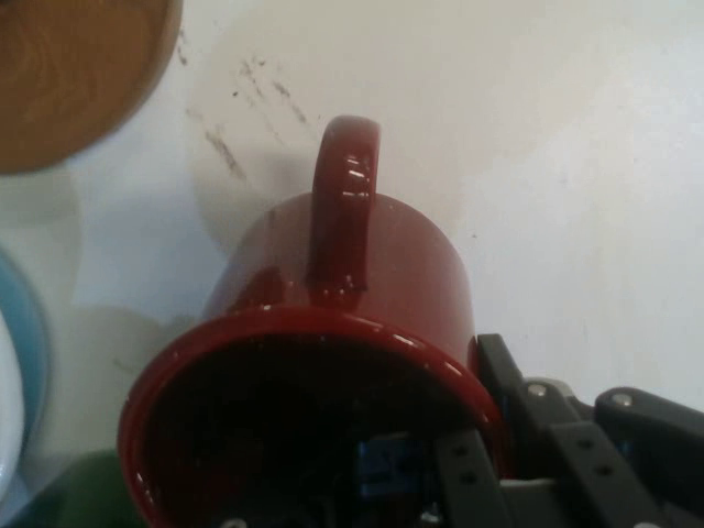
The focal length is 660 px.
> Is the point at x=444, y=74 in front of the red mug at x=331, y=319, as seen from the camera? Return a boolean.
False
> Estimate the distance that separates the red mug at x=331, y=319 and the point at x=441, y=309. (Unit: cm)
Roughly 3.3 centimeters.
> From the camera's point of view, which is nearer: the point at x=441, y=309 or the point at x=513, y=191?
Pretty sure it's the point at x=441, y=309.
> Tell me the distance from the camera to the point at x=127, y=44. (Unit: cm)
Close to 24.9 centimeters.
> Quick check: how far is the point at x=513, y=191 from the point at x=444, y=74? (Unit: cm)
5.3 centimeters or so.
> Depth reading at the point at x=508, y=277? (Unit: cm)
Estimated at 26.6 centimeters.
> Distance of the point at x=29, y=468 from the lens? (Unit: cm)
Maybe 28.5 centimeters.
